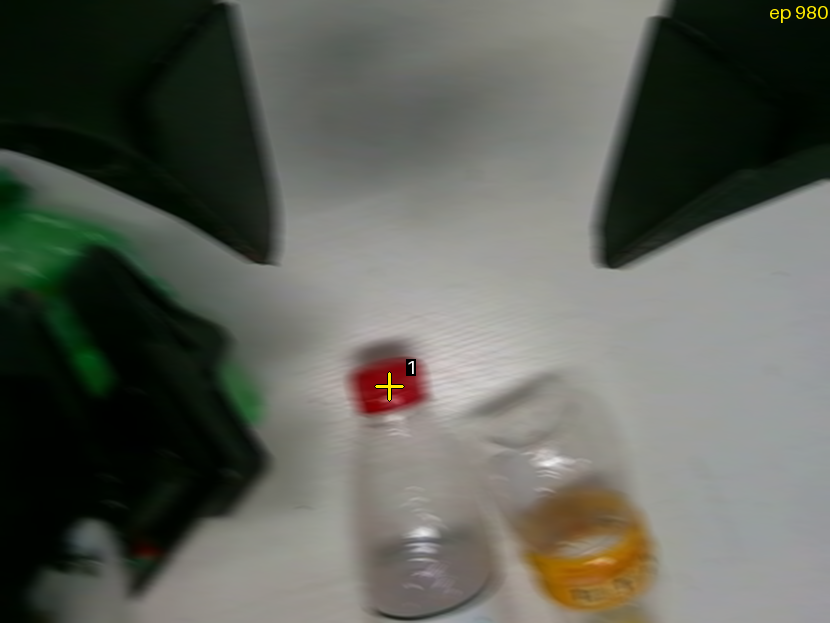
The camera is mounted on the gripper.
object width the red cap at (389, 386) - 3 cm.
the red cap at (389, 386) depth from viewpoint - 25 cm.
